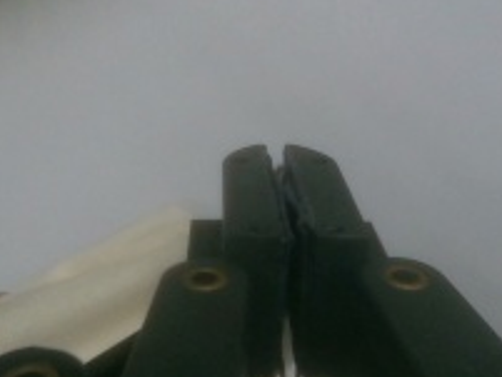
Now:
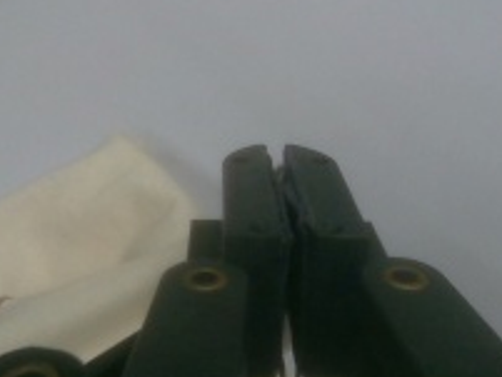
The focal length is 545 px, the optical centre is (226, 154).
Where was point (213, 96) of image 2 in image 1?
hidden
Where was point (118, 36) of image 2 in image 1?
[189, 107]
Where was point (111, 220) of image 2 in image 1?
hidden
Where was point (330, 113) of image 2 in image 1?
[414, 212]
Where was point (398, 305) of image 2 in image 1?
on the gripper
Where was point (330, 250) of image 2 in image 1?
on the gripper
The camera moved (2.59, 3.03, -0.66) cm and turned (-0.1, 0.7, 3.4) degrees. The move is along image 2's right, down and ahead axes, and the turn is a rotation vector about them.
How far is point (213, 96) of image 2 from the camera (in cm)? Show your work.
Same point in image 1: hidden, so can't triangulate
Estimated depth ~ 20.1 cm
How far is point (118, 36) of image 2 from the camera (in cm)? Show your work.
Same point in image 1: (189, 107)
Lens distortion: small
Without the rotation = (189, 107) rotated by (0.1, -0.7, -3.4) degrees = (180, 108)
Disparity in y = 108 - 36 = 72 px
Pixels from centre = 108 - 154 = -46 px
Depth = (focal length * move down - pixels from centre * move ahead) / disparity = (545 * 3.03 - (-46) * (-0.66)) / 72 = (1651.35 - 30.36) / 72 = 1620.99 / 72 = 22.5 cm
